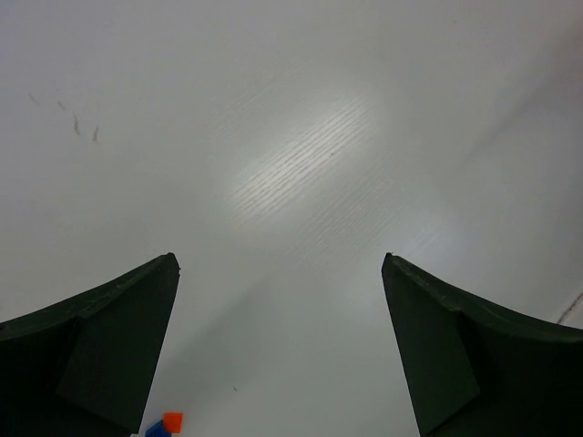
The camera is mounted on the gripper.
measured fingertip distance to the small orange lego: 25 cm.
